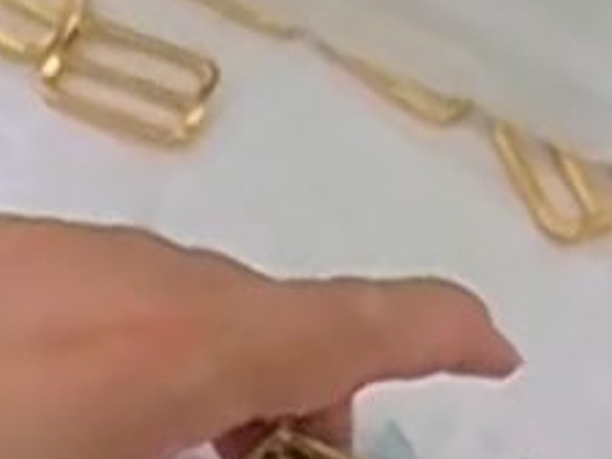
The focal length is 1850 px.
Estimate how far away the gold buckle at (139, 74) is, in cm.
49.1
